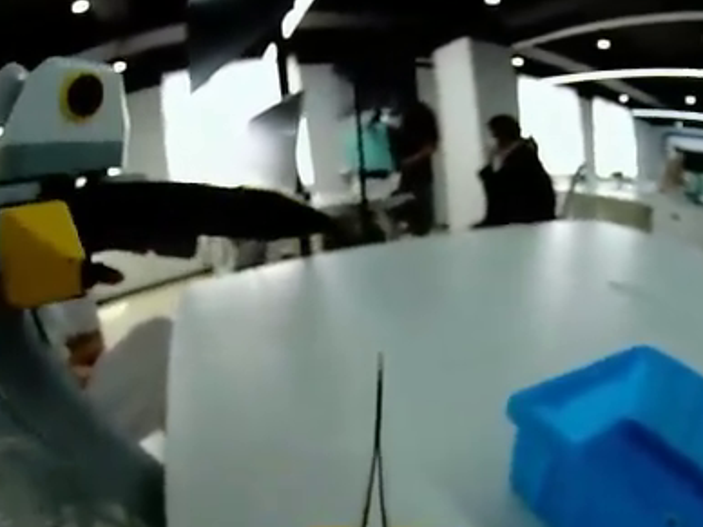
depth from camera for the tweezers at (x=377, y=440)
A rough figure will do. Approximately 21 cm.
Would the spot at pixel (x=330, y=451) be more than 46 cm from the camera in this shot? no
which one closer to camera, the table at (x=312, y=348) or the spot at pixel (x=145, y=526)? The spot at pixel (x=145, y=526) is the nearer one.
